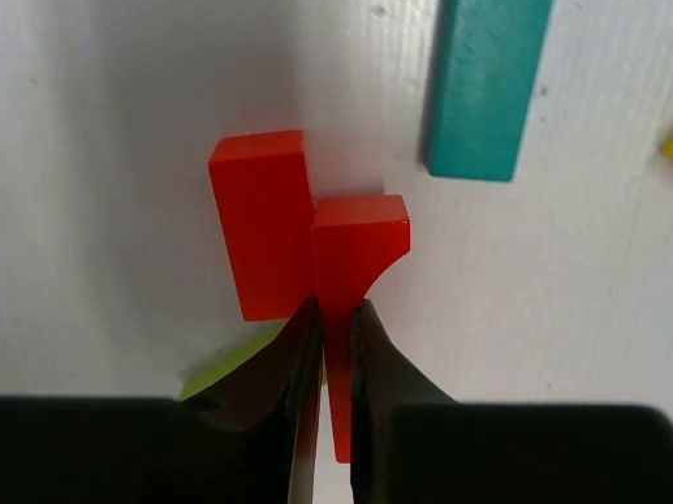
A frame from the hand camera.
Need depth of the spot at pixel (427,133) from the camera. About 15.2 cm
Looking at this photo, what's the depth of the teal bar at (491,50)? About 13.1 cm
How much distance separates the camera from the red bar at (259,225)? About 13.9 cm
Would you say the spot at pixel (467,149) or the spot at pixel (425,396) is farther from the camera? The spot at pixel (467,149)
How much distance lies between the white table at (100,89) and the teal bar at (491,50), point to point? About 10.7 cm
How far is it from the spot at pixel (241,102) over to the red bar at (259,225)? About 3.7 cm
